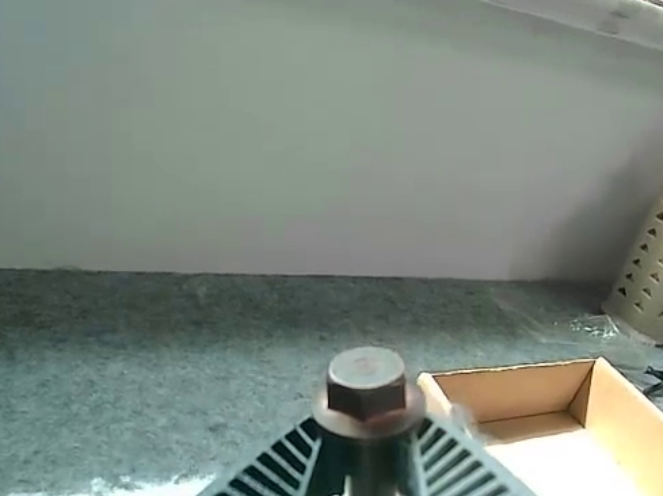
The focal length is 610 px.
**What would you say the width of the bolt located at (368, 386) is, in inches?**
0.6

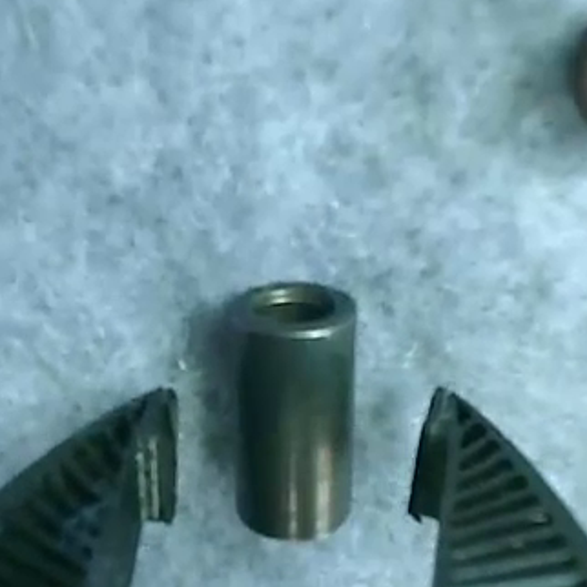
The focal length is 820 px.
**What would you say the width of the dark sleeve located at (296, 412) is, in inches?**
0.6

